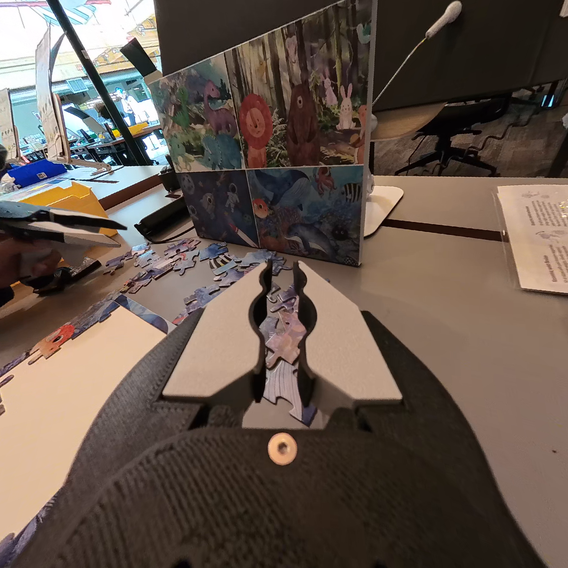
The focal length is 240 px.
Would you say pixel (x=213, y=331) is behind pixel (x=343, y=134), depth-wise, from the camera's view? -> No.
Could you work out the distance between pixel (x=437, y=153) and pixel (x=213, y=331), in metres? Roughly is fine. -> 2.28
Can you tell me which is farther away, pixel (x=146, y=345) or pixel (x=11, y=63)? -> pixel (x=11, y=63)
